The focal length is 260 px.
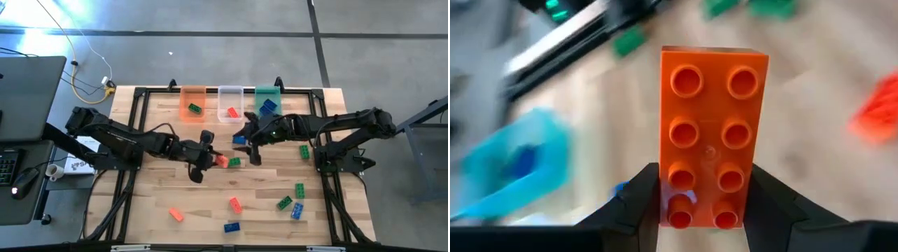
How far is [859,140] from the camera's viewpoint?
246mm

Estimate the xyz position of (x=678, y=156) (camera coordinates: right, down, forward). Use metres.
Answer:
(0.002, 0.010, 0.085)

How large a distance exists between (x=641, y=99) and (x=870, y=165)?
301mm

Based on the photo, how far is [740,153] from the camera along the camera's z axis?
84 mm

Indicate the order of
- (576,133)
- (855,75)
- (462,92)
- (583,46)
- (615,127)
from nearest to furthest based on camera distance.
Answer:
1. (855,75)
2. (615,127)
3. (576,133)
4. (583,46)
5. (462,92)

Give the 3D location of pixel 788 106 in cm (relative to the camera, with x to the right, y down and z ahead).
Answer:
(13.1, -2.3, 29.6)

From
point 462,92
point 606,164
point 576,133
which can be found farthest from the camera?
point 462,92

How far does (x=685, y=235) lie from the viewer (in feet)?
0.924

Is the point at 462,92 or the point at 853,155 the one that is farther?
the point at 462,92

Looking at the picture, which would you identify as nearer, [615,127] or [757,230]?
[757,230]

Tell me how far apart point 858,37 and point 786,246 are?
32.3 cm

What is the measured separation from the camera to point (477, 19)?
13.012 feet

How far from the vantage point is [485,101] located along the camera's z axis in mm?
2554

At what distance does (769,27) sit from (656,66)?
0.594ft

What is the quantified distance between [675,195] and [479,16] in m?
5.209

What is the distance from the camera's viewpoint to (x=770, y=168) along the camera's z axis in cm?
27.3

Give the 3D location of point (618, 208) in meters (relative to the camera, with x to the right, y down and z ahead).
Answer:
(-0.014, 0.021, 0.067)

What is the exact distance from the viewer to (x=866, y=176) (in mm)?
231

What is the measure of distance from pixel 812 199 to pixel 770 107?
0.112m

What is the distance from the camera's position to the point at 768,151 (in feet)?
0.927

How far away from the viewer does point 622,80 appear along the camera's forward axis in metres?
0.457

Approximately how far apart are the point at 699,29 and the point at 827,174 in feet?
0.958

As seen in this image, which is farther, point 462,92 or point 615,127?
point 462,92
